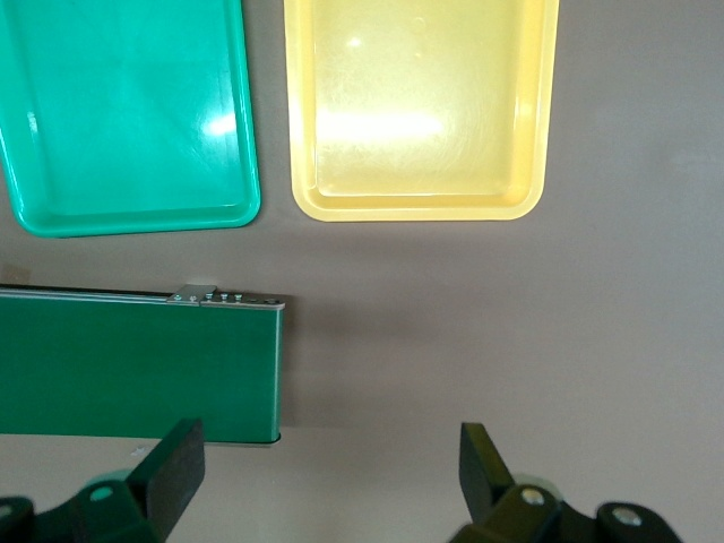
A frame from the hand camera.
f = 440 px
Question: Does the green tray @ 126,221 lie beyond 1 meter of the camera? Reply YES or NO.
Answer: NO

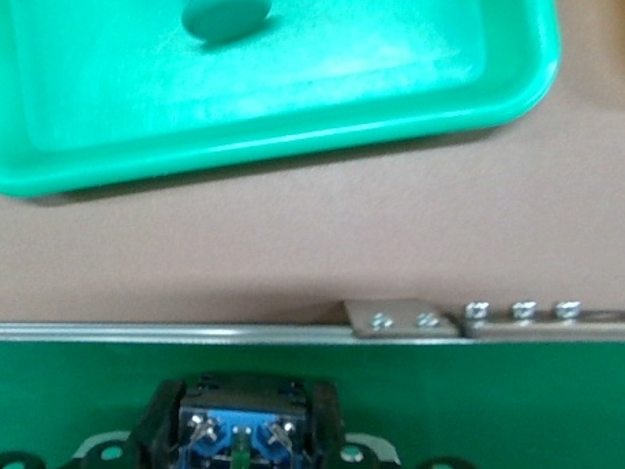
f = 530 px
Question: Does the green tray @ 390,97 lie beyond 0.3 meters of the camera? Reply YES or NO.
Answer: NO

